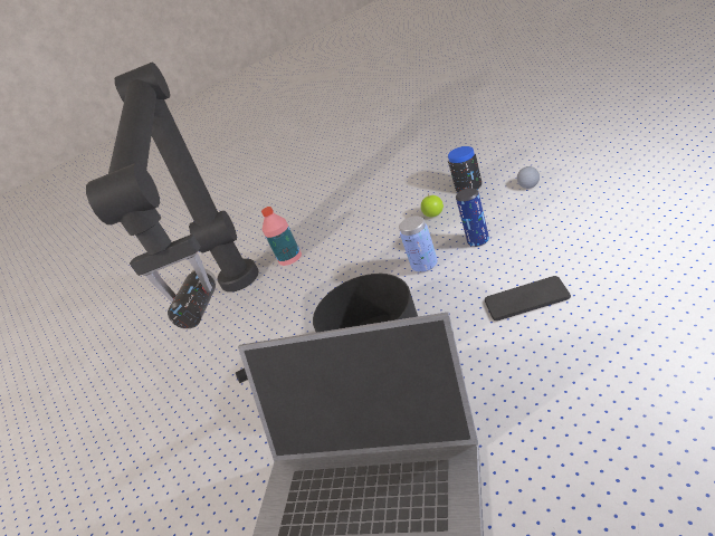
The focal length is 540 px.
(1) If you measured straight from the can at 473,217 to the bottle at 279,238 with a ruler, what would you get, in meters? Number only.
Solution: 0.52
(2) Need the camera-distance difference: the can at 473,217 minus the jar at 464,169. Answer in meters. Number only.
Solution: -0.21
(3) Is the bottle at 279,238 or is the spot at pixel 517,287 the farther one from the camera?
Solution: bottle at 279,238
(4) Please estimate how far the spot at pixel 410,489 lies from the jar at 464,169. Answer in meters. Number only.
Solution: 0.89
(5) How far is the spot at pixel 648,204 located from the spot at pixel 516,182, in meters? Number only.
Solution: 0.35
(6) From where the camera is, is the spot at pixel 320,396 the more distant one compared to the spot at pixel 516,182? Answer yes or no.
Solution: no
